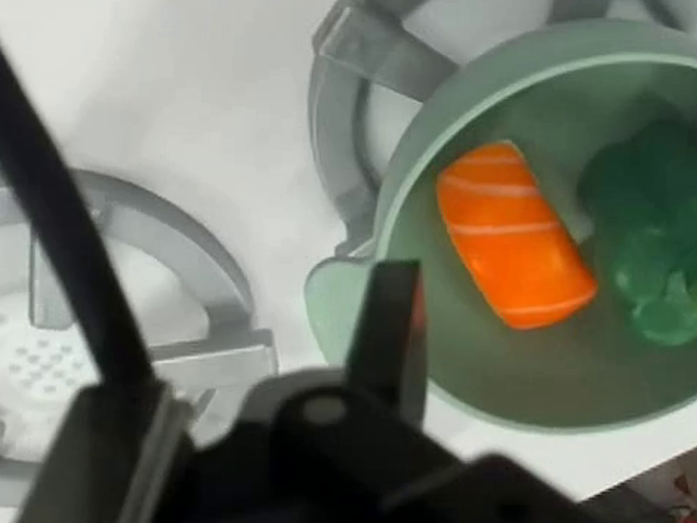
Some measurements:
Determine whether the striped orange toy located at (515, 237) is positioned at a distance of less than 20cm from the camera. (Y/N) N
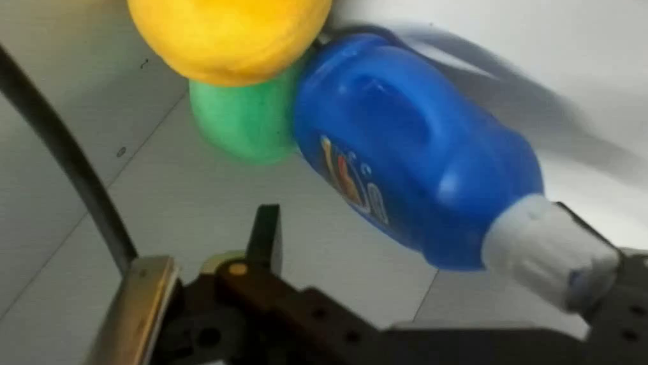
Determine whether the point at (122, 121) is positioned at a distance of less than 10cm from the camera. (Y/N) N
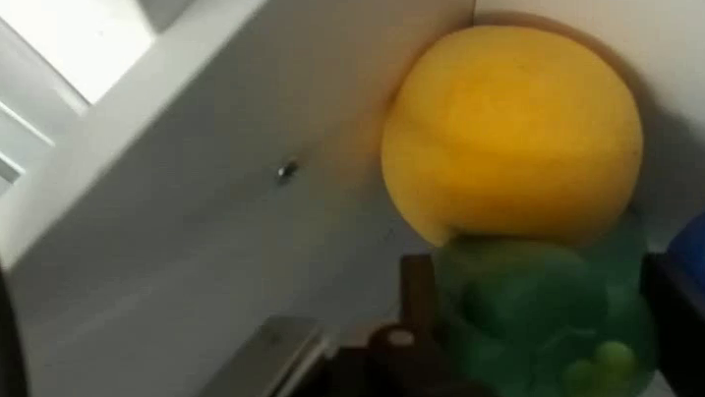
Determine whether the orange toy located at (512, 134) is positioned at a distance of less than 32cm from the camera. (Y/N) Y
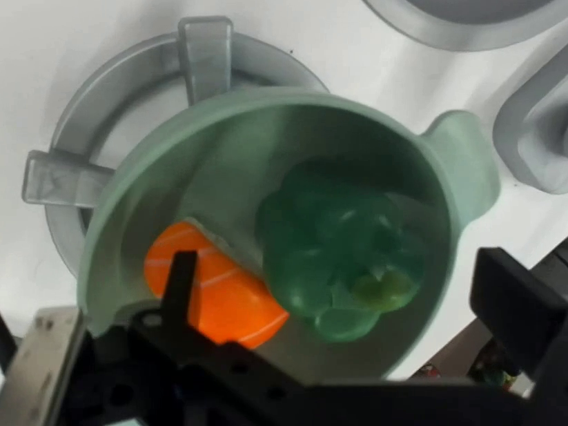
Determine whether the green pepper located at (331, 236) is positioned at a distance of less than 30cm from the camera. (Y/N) Y
